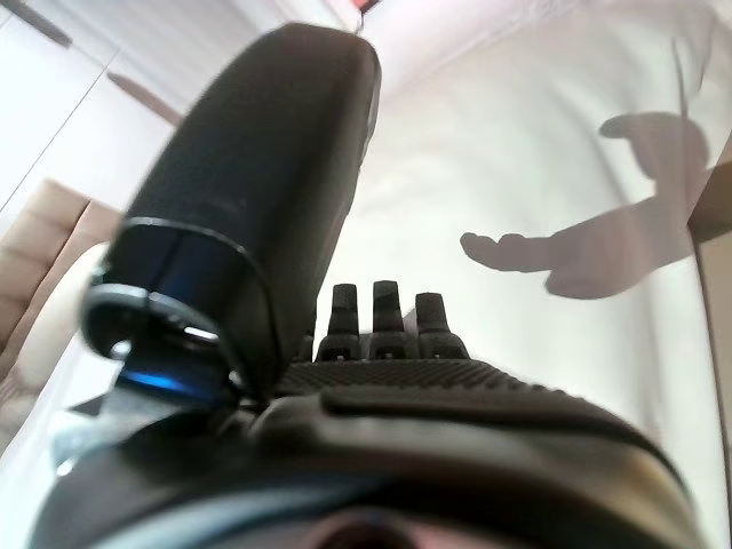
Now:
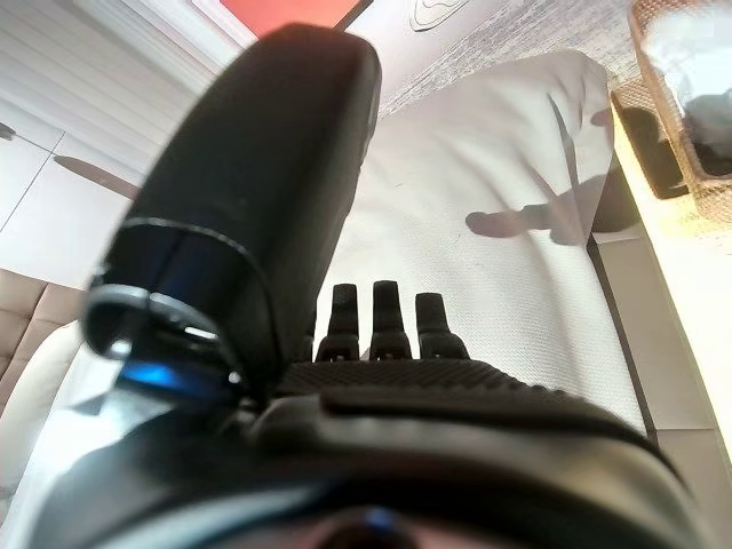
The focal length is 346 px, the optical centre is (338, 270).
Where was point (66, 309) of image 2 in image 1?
[105, 227]
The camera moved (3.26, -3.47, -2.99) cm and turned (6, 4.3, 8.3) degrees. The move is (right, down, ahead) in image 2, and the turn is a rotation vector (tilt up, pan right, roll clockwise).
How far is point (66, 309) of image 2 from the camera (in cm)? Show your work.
Same point in image 1: (105, 227)
Lens distortion: small
Corrected for the turn = (105, 227) rotated by (-6, -4.3, -8.3) degrees = (65, 300)
Shift in y = 300 - 309 = -9 px, too small to triangulate
Depth by eye ~ 126.5 cm
